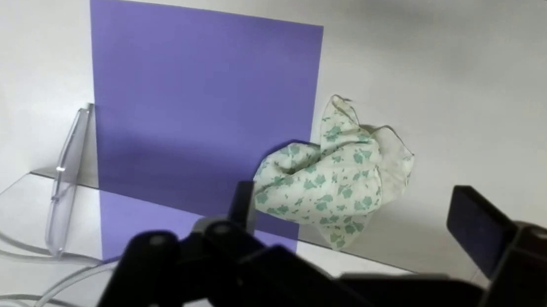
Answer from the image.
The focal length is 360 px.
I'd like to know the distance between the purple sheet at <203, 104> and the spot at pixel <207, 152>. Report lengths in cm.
That's roughly 6.1 cm.
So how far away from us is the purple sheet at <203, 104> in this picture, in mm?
Around 440 mm.
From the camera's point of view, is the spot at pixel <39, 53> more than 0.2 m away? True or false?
true
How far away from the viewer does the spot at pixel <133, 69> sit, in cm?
Its depth is about 41.9 cm.
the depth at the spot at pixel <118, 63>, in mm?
The depth is 415 mm.
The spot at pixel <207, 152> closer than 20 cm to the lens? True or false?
false
